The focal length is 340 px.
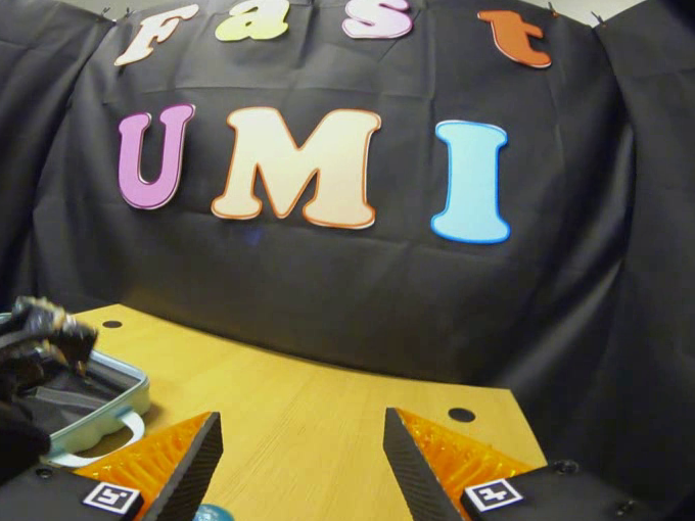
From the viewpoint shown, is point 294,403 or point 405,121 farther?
point 405,121

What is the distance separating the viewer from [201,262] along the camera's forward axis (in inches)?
29.50

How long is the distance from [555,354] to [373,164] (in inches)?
27.33

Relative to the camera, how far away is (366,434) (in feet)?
1.547

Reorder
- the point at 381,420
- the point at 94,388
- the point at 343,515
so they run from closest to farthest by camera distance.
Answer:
the point at 343,515 → the point at 94,388 → the point at 381,420

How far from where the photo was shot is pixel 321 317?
73.8 centimetres

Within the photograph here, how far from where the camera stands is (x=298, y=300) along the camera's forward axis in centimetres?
74.0

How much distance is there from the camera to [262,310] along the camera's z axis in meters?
0.752

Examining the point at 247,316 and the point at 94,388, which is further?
the point at 247,316

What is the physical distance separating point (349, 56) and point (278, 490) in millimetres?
1007

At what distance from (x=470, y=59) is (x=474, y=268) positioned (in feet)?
1.997

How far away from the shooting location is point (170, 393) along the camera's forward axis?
46.6 cm

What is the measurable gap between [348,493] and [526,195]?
2.392ft

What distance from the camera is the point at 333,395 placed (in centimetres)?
58.7

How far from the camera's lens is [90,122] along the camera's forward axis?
71.6cm

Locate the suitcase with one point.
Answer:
(102, 401)

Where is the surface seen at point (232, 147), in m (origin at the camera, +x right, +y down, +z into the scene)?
(-0.270, -0.314, 0.714)

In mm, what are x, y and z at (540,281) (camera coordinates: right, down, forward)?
(452, 50, 668)
